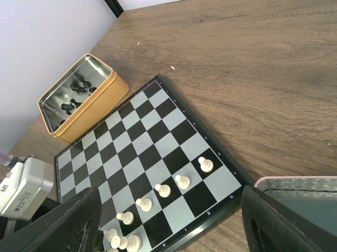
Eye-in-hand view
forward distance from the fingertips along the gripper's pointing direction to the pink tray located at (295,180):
3.0 inches
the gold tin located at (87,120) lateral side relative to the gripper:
left
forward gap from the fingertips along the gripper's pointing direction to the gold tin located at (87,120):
12.3 inches
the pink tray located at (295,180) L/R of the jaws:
right
